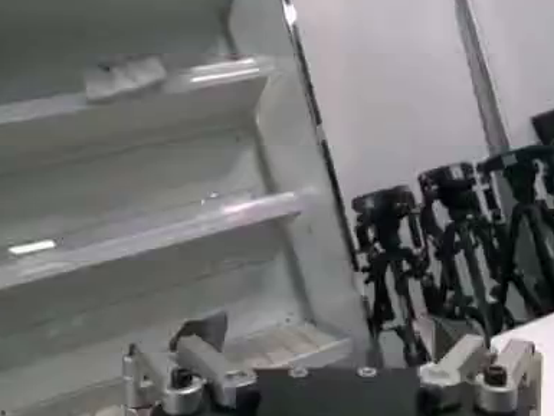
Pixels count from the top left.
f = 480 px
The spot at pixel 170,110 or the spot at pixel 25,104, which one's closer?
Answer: the spot at pixel 25,104
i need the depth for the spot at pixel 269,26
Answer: 3.8 ft
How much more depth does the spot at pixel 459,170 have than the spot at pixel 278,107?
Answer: 0.6 ft
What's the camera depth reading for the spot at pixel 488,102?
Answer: 6.4 ft
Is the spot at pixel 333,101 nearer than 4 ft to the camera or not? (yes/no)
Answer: no
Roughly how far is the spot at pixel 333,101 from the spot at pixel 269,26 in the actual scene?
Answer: 2.2 ft
